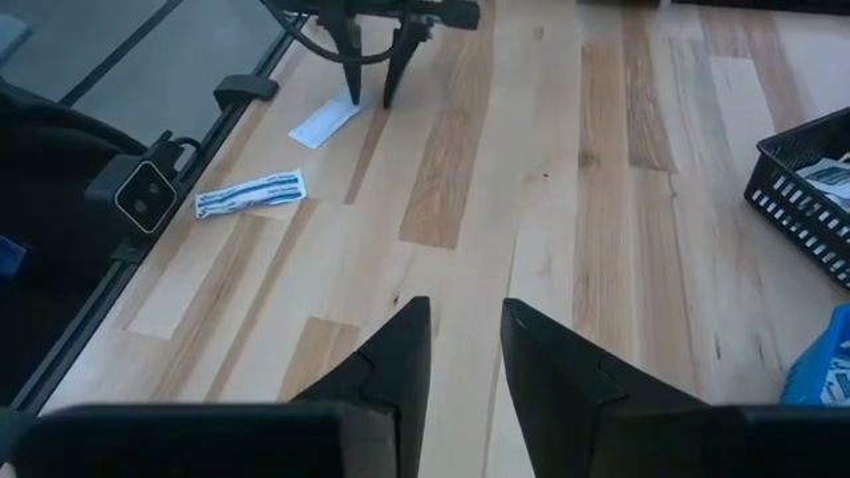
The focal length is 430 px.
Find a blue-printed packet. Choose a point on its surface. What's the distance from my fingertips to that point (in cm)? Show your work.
Where the fingertips would meet: pixel (468, 313), depth ~ 10.9 cm
Blue-printed packet: pixel (279, 187), depth ~ 34.8 cm
Ahead = object depth - fingertip depth = 34.8 - 10.9 = 23.9 cm
Right of the fingertips ~ -13.0 cm
Down from the fingertips ~ -6.1 cm
Total distance = sqrt(ahead**2 + right**2 + down**2) = sqrt(23.9**2 + (-13.0)**2 + (-6.1)**2) = 27.9 cm
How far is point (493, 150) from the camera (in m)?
0.373
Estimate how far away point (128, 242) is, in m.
0.320
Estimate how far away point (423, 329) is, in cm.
8.6
